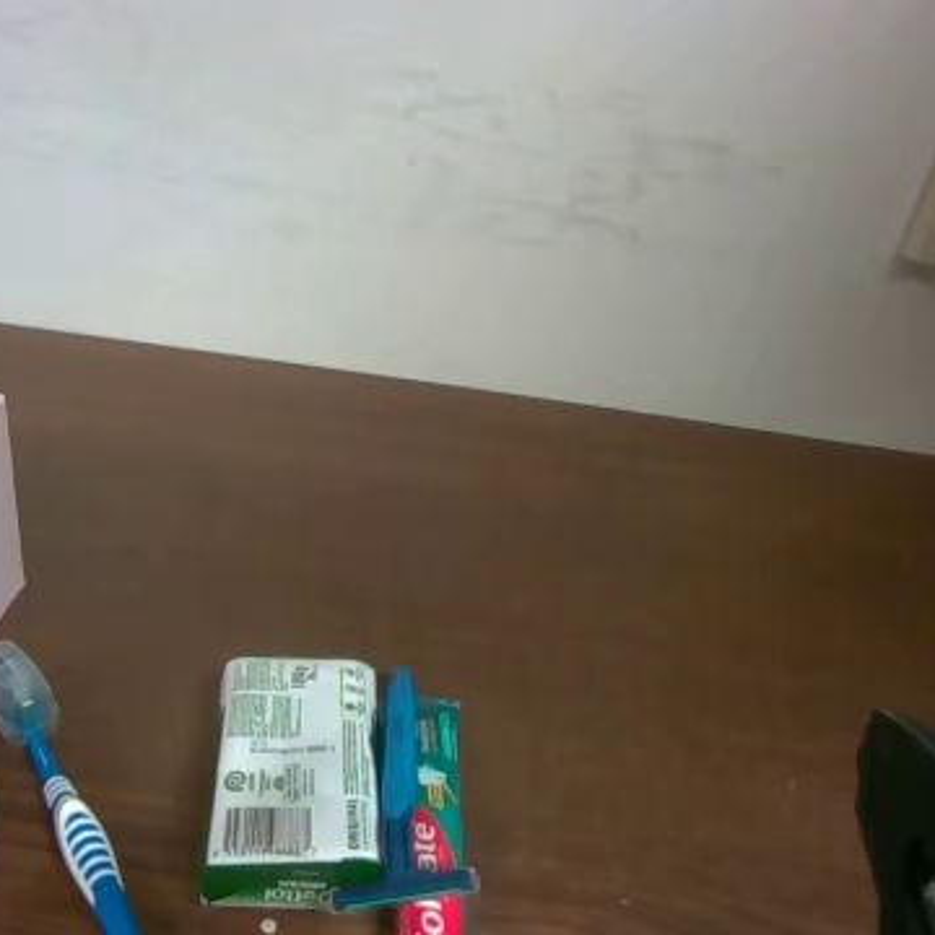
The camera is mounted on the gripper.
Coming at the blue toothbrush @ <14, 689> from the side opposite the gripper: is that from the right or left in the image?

left

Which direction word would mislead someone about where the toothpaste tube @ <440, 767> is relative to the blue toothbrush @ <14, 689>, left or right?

left

